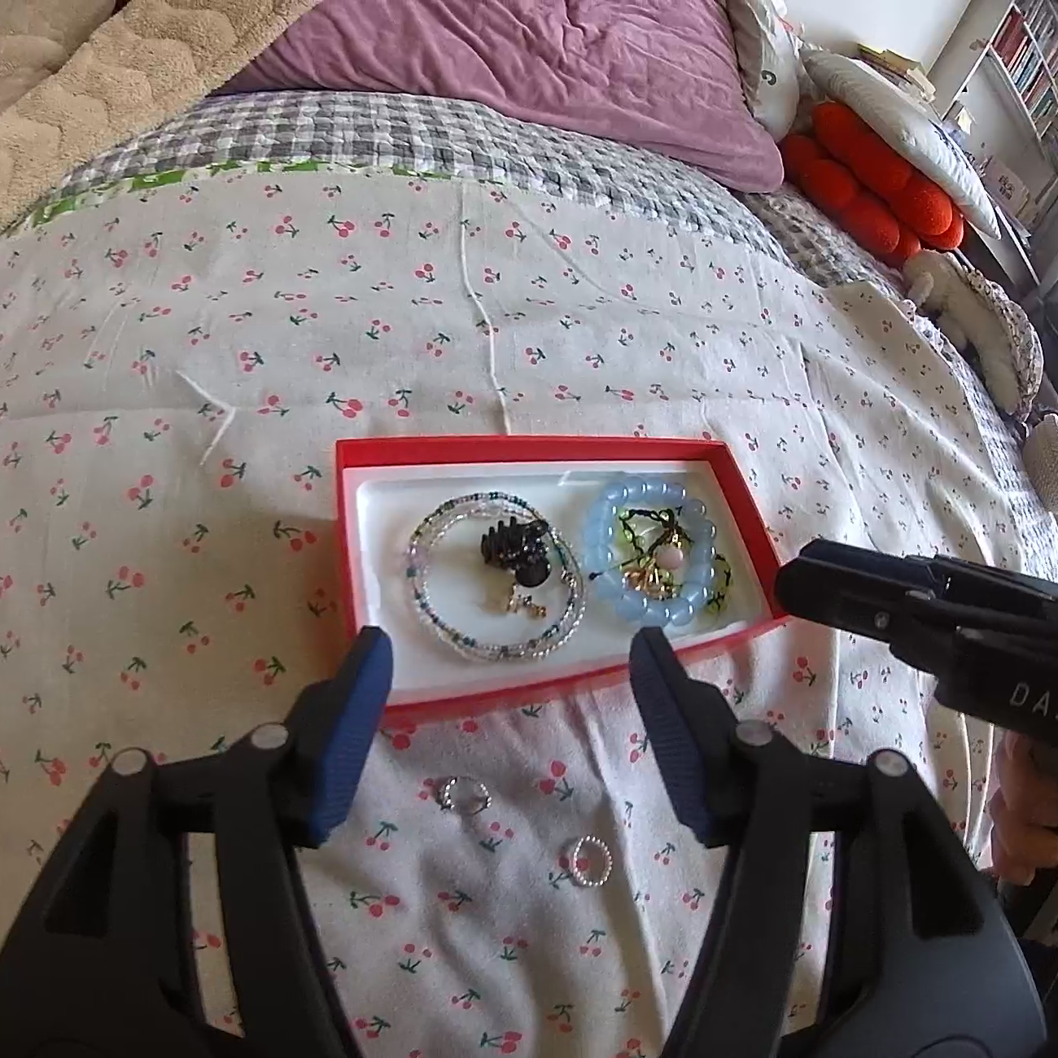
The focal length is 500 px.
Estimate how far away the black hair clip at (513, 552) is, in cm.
18.0
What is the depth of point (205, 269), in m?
0.240
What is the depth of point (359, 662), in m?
0.096
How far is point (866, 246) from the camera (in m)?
0.641
